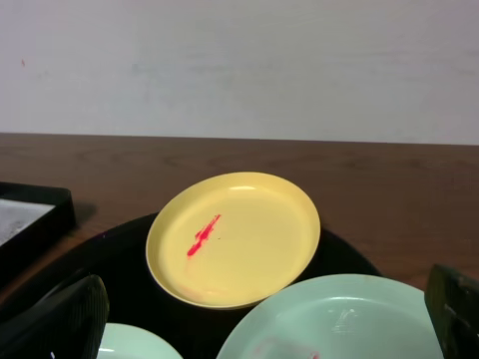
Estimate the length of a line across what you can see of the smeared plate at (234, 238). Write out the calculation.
Real span ≈ 17.8 cm
Edge pixels: (154, 278), (310, 200)
Apparent span = √((310 - 154)² + (278 - 200)²) = 174 px
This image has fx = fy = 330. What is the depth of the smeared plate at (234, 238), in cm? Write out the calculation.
Depth = focal length × real span / apparent span = 330 × 17.8 / 174 = 33.8 cm
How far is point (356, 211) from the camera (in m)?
0.400
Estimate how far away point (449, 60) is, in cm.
47.6
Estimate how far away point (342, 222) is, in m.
0.385
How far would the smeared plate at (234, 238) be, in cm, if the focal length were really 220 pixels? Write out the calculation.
Depth = focal length × real span / apparent span = 220 × 17.8 / 174 = 22.5 cm
